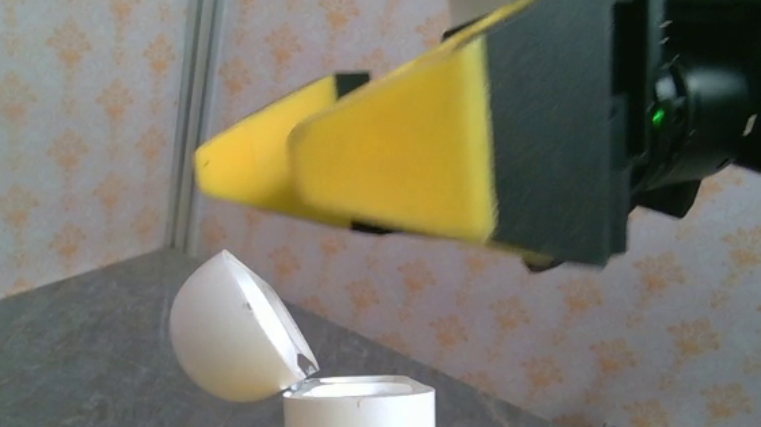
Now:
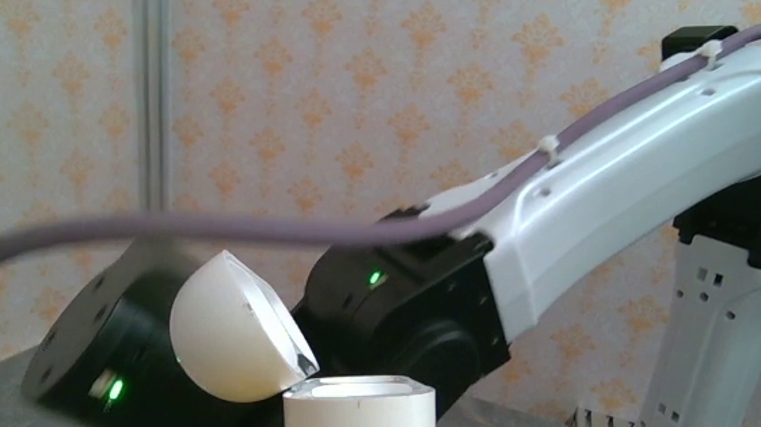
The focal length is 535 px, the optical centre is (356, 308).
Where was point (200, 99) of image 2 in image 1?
[252, 44]
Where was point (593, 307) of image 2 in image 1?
[641, 322]
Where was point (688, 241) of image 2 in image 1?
moved
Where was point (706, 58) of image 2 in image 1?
out of view
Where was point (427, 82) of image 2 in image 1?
hidden
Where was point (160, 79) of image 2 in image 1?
[213, 16]
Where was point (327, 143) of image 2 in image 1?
hidden
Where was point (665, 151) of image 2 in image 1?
out of view
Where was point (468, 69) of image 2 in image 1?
hidden
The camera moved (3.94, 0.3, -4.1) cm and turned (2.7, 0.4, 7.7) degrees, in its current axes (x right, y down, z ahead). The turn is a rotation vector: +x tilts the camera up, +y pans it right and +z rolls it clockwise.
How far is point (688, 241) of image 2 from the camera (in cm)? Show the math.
Same point in image 1: it moved, so can't triangulate
Estimated depth ≈ 33.4 cm
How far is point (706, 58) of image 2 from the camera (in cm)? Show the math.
Same point in image 1: out of view, so can't triangulate
Estimated depth ≈ 25.8 cm
